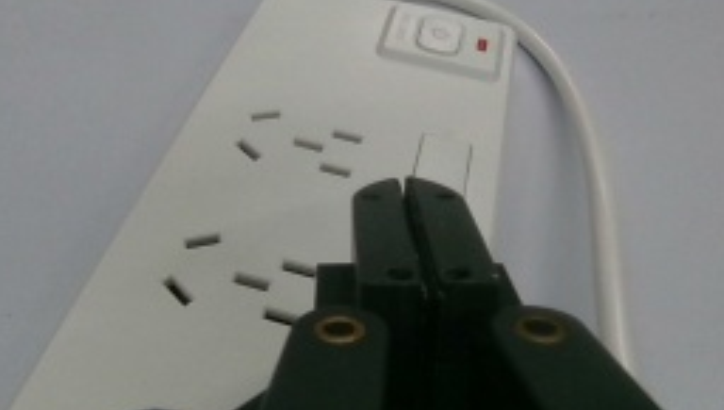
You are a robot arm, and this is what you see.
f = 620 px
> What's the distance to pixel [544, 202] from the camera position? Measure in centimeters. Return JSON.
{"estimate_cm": 19}
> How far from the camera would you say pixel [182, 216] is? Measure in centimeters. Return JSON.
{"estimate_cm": 14}
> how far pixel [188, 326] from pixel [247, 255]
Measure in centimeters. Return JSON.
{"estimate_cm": 2}
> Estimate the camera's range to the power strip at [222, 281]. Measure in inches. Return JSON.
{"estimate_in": 5}
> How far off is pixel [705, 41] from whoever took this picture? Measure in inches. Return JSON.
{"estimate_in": 10}
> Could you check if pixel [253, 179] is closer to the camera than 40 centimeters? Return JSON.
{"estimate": true}
